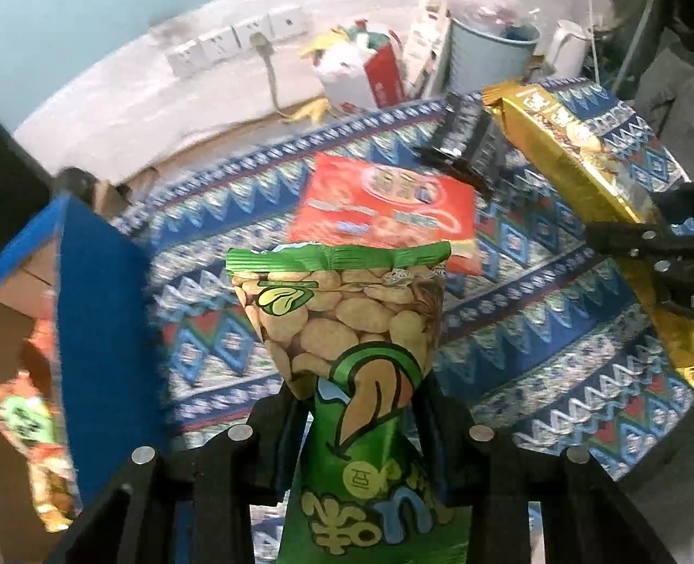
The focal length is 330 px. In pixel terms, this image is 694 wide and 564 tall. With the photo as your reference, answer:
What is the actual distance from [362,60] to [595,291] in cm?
59.2

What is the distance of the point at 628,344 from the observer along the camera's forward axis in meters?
0.208

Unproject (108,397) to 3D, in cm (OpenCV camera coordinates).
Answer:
(-15.9, 7.6, 16.8)

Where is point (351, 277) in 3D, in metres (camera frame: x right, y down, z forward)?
(0.001, -0.001, 0.111)

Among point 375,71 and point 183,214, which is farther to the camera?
point 375,71

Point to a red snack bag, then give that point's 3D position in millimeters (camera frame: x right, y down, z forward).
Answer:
(388, 212), at (31, -53, 246)

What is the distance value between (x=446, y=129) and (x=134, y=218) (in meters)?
0.331

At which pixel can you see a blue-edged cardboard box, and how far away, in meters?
[90,298], 0.187 meters

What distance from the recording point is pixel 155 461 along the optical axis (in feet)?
0.210

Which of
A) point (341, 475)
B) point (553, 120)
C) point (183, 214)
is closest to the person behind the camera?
point (341, 475)

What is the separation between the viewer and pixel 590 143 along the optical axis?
136mm

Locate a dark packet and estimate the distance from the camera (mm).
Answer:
(469, 141), 264 mm

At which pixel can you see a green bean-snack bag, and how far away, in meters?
(355,352), 0.083 meters

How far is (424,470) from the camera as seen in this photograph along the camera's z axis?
8.2 cm

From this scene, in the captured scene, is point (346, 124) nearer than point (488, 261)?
No

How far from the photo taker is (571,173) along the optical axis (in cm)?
14.1

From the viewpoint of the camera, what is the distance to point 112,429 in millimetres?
158

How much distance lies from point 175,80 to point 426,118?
69.2cm

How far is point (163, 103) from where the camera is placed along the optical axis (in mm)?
674

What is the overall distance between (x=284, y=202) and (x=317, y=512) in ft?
0.851

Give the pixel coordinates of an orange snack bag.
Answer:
[36,428]

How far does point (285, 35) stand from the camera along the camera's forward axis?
2.084 feet
